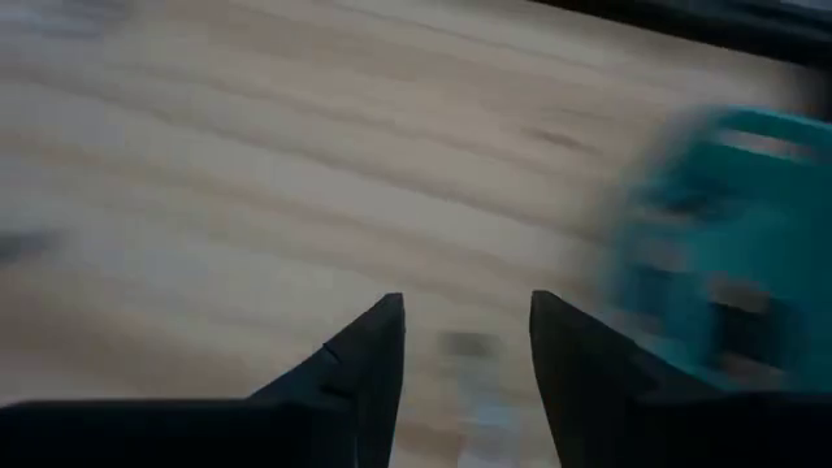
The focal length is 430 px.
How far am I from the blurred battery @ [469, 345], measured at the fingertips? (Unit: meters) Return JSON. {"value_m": 0.115}
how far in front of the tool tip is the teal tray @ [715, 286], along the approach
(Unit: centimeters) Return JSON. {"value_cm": 9.5}
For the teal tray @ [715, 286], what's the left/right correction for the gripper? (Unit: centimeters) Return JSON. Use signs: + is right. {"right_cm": 13.9}
